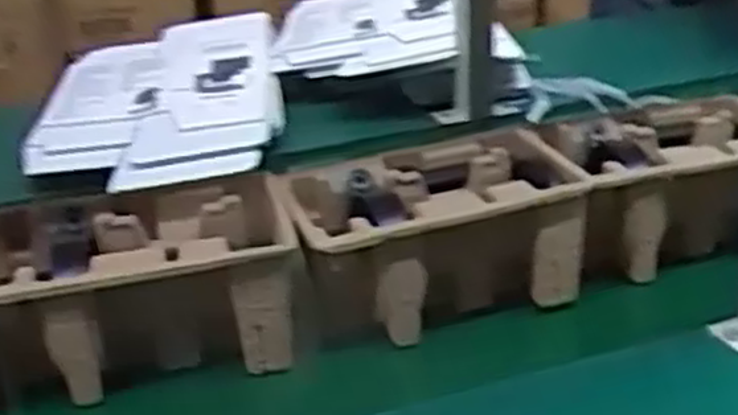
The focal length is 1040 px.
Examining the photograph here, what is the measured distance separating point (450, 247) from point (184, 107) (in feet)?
1.713

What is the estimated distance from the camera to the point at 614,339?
0.790 meters

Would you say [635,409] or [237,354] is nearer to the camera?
[635,409]

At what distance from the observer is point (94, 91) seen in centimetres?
128.1

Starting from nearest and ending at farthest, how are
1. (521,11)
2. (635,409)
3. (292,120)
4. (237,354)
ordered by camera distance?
(635,409) < (237,354) < (292,120) < (521,11)

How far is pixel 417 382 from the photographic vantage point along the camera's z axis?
2.491ft

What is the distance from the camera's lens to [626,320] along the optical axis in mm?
815

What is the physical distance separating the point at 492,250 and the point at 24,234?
0.359 meters

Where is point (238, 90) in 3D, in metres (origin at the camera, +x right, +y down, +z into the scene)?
(-0.153, -0.138, 1.225)

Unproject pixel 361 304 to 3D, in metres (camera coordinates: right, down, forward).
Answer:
(-0.005, 0.074, 0.790)

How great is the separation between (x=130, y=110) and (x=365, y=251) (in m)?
0.570

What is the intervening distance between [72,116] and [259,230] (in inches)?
22.11

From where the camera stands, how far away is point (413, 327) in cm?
81.1

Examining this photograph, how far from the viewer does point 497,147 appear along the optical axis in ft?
2.841

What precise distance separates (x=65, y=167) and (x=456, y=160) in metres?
0.478

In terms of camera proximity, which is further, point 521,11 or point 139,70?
point 521,11

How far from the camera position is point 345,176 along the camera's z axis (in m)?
0.844

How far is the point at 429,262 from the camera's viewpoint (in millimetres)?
794

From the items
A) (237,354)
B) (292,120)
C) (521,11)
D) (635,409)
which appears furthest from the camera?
(521,11)

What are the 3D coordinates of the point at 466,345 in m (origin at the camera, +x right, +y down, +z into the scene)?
(0.076, 0.107, 0.807)

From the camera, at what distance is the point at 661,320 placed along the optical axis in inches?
31.77

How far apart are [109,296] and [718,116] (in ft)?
1.821

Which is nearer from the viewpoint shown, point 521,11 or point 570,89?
point 570,89
